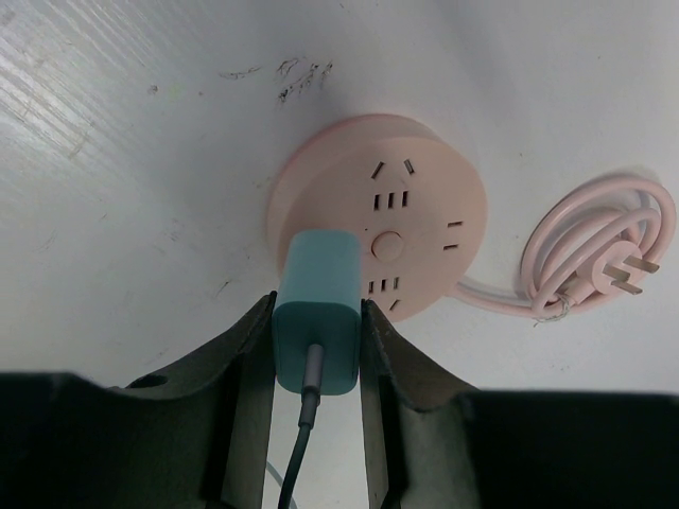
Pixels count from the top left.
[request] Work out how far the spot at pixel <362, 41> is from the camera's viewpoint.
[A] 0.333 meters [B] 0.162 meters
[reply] B
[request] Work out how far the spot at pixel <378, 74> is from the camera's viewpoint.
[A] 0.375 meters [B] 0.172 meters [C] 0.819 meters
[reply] B
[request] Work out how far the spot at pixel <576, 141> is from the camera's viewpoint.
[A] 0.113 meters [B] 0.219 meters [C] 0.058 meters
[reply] B
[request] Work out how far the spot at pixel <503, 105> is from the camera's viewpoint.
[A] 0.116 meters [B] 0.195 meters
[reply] B
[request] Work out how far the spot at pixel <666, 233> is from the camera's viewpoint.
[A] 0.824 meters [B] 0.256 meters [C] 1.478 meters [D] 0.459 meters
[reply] B
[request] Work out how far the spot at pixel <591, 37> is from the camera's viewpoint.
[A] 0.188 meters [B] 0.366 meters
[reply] A
